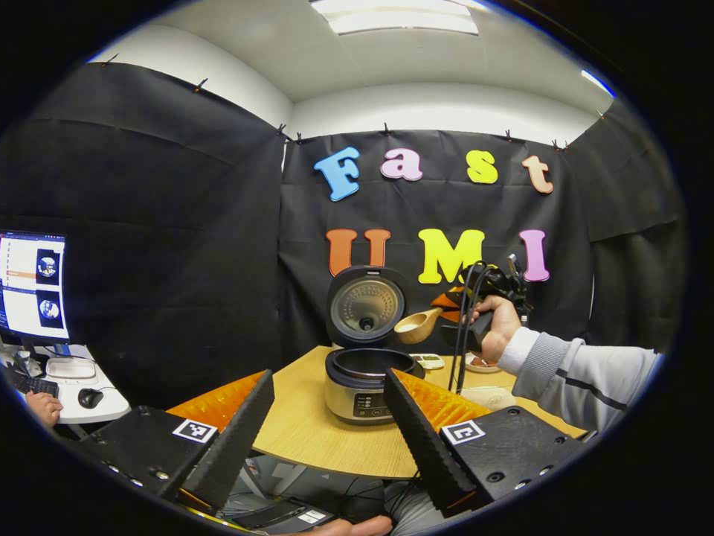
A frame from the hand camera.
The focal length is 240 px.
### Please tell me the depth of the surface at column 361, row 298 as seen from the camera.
roughly 23.9 inches

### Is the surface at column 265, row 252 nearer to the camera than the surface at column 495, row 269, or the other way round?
the surface at column 495, row 269

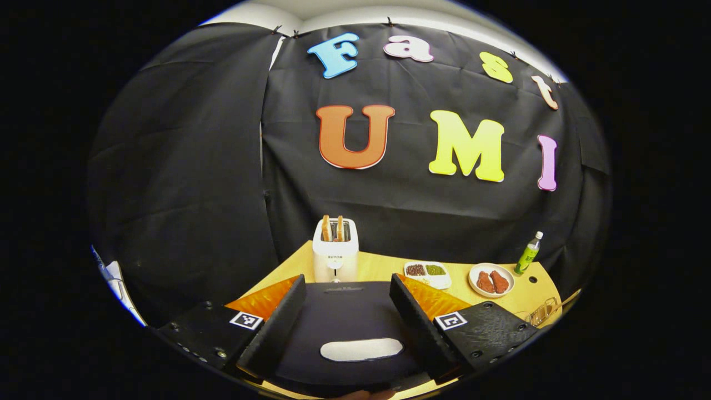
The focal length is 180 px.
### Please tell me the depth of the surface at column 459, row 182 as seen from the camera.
roughly 24.8 inches

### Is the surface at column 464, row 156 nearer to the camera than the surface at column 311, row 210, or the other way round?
the surface at column 464, row 156

